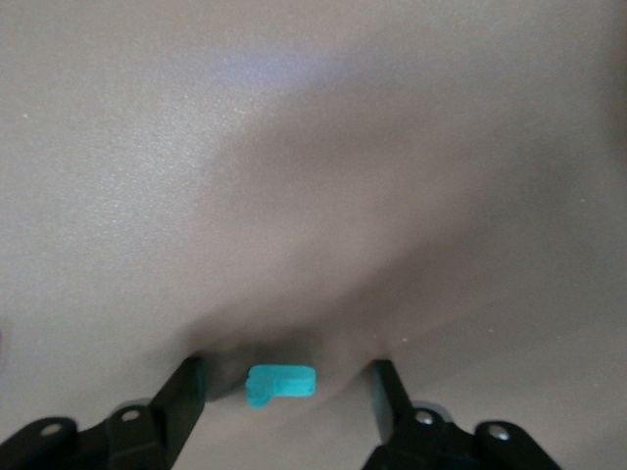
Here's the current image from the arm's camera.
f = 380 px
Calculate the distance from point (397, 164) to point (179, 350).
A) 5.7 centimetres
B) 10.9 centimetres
B) 10.9 centimetres
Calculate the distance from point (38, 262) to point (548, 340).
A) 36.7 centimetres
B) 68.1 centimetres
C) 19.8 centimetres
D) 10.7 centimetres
C) 19.8 centimetres
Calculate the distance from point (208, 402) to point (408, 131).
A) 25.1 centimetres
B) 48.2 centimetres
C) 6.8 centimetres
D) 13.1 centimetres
D) 13.1 centimetres
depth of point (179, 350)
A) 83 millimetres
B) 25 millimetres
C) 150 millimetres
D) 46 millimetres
C) 150 millimetres
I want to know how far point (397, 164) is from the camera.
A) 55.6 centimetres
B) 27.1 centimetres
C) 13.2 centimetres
C) 13.2 centimetres
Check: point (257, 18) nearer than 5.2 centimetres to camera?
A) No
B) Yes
A) No
